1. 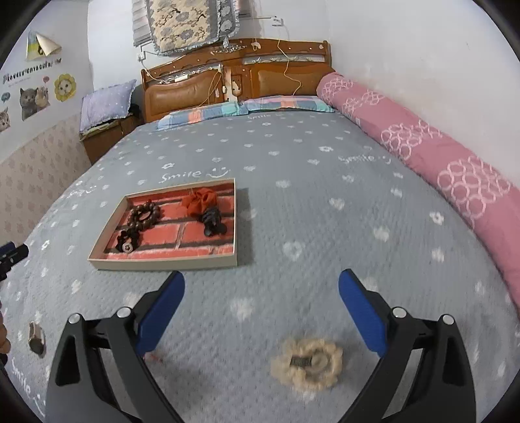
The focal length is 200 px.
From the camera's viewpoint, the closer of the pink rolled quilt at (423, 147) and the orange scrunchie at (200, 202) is the orange scrunchie.
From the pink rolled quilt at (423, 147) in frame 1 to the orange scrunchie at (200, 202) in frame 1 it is 73.0 cm.
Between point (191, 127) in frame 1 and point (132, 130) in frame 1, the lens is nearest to point (191, 127) in frame 1.
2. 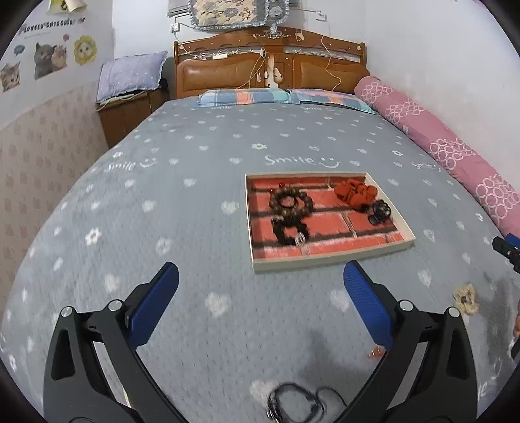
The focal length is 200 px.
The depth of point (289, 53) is 137.9 cm.
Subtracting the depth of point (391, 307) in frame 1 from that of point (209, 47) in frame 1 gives 107.0 cm.
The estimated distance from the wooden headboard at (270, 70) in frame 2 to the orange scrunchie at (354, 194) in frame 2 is 151.5 cm.
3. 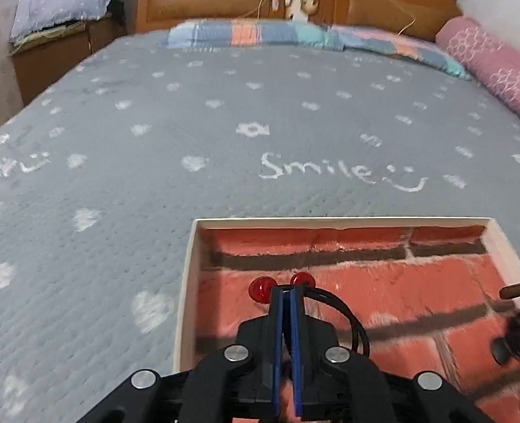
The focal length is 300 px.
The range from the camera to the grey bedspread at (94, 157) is 40.6 cm.
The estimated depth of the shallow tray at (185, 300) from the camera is 20.2 cm.
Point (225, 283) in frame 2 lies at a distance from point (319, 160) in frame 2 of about 47.7 cm.
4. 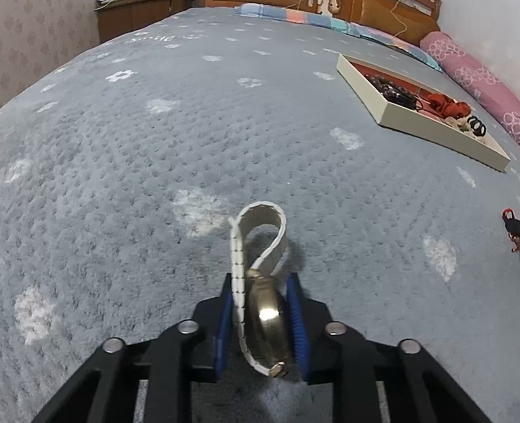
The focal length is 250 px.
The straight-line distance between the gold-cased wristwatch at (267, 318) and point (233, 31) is 81.7 cm.
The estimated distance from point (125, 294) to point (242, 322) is 6.5 cm.
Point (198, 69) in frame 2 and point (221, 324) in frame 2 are 182.9 cm apart.
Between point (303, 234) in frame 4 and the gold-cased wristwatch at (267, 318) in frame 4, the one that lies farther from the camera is point (303, 234) in frame 4.
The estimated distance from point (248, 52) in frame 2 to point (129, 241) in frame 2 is 174.8 cm.
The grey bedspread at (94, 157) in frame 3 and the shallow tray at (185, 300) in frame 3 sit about 32.5 cm from each other.
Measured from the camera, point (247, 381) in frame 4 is 9.5 cm away.
